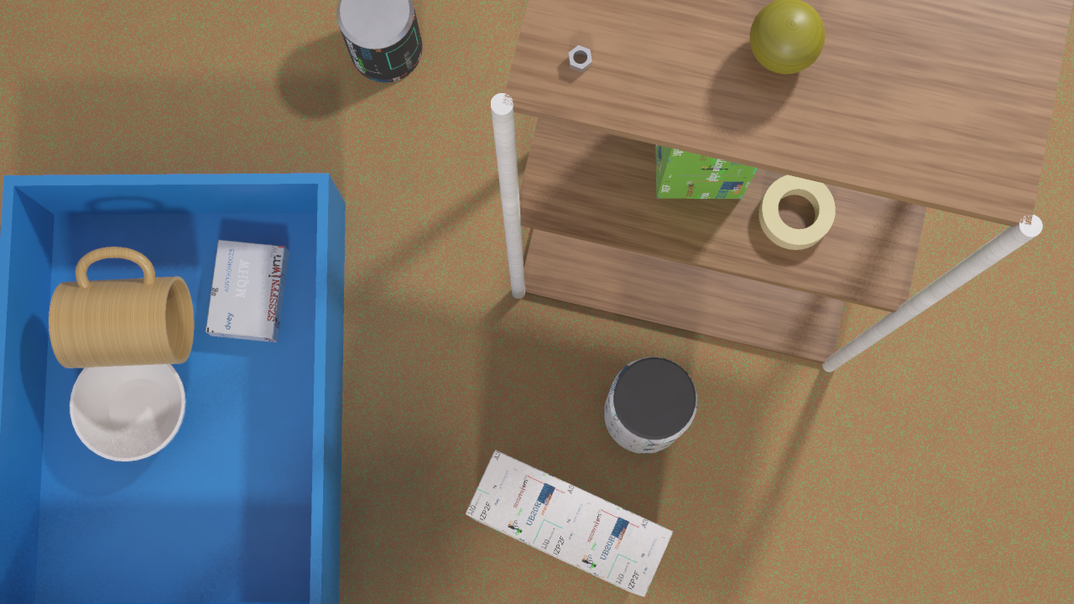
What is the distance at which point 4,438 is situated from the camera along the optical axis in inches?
53.58

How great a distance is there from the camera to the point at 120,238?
1500mm

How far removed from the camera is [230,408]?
1470mm

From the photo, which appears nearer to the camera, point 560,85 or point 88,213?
point 560,85

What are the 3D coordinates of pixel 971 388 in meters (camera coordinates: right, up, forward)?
(0.424, -0.085, 1.474)

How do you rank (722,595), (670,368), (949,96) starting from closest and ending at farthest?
(949,96), (670,368), (722,595)

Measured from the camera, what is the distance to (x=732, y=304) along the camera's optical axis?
147.8 cm

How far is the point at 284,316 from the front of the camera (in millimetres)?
1486

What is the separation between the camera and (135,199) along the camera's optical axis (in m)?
1.443

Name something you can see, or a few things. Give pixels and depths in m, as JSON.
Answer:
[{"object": "box", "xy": [247, 291], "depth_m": 1.461}, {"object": "ball", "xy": [787, 36], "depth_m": 0.845}]

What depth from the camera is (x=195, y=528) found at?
145.1cm

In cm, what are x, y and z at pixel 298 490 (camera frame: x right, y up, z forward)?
(-23.1, -18.2, 145.7)

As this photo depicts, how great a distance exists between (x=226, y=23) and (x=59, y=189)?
260 millimetres

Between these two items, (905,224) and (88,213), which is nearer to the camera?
(905,224)

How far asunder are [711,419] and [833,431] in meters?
0.119

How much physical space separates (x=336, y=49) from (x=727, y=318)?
480mm

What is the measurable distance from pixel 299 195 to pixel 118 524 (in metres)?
0.363

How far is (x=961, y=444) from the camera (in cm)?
146.5
